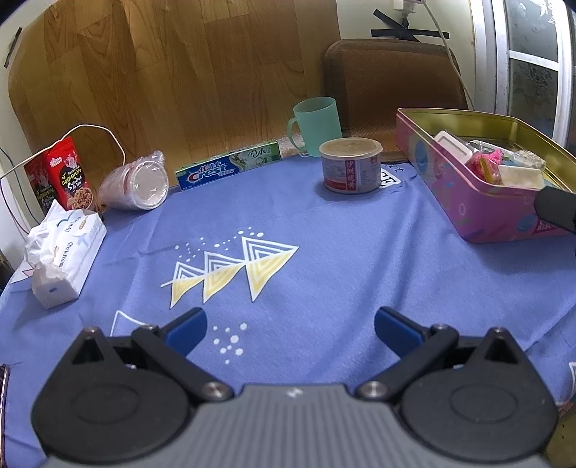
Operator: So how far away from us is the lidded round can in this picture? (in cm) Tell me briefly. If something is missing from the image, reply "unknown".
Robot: Approximately 32.5 centimetres.
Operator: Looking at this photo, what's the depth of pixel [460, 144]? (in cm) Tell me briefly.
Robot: Looks like 30.5 centimetres.
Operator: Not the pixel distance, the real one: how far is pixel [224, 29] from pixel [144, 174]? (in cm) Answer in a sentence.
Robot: My estimate is 32.4 centimetres.
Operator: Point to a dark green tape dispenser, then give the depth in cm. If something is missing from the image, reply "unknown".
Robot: unknown
